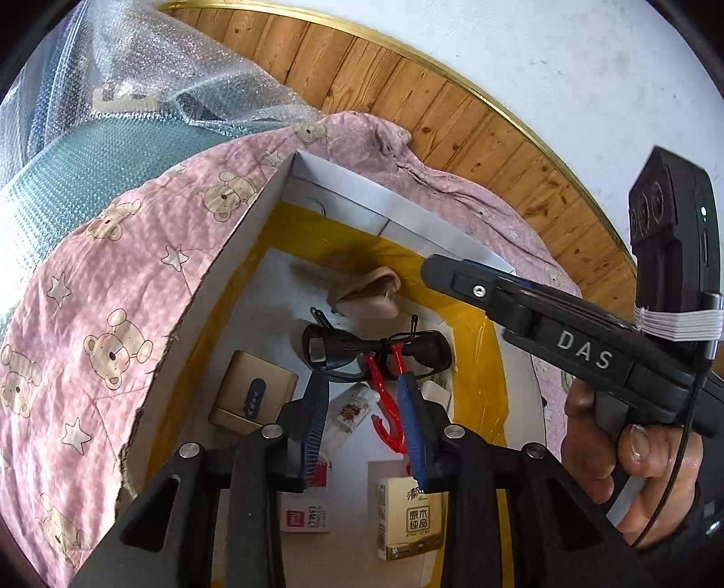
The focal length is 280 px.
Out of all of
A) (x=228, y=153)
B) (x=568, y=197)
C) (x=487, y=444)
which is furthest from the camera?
(x=568, y=197)

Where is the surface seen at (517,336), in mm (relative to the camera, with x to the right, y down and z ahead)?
(53, 10, 84)

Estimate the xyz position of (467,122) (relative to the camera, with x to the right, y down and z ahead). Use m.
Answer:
(0.196, -0.340, 0.406)

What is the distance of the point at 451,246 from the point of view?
8.86 inches

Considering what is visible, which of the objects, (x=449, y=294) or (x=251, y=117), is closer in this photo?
(x=449, y=294)

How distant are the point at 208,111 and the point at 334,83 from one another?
0.770 feet

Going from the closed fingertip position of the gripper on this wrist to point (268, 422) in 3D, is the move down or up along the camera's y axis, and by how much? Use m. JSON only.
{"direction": "down", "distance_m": 0.036}

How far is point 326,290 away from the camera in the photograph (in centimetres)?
27.3

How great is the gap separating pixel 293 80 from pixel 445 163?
347mm

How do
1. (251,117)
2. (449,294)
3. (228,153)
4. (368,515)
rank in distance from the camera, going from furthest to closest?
1. (251,117)
2. (228,153)
3. (368,515)
4. (449,294)

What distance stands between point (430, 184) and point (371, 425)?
45.2cm

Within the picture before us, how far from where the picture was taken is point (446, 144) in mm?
453

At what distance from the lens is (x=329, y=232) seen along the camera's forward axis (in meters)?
0.23

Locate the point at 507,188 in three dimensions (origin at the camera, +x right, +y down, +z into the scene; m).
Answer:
(0.303, -0.247, 0.485)

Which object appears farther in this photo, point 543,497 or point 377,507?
point 377,507

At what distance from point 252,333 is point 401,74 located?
0.48 metres

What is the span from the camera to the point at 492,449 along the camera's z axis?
0.07m

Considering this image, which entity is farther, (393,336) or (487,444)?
(393,336)

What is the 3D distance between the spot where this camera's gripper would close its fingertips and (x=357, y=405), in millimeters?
104

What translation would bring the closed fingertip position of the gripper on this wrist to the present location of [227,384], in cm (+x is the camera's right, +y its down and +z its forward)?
(-8.3, 1.3, 2.3)

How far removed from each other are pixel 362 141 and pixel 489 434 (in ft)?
1.42

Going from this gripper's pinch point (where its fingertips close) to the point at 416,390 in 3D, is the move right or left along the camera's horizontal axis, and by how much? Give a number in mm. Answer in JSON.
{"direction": "right", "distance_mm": 22}

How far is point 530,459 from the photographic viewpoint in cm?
6.1

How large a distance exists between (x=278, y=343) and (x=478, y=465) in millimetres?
193

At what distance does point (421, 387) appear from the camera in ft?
0.83

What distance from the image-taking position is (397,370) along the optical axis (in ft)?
0.77

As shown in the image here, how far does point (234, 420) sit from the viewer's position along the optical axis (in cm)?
14.4
